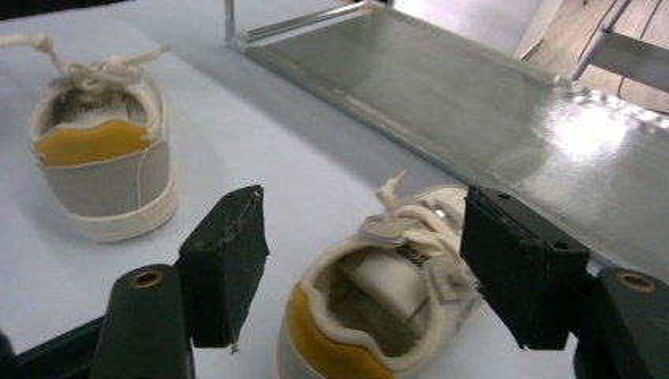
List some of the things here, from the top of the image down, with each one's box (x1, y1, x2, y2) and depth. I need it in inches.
1. gray metal tray: [240, 6, 669, 281]; 12.0 in
2. white and yellow shoe: [0, 33, 177, 242]; 6.5 in
3. white and yellow shoe: [275, 177, 484, 379]; 5.7 in

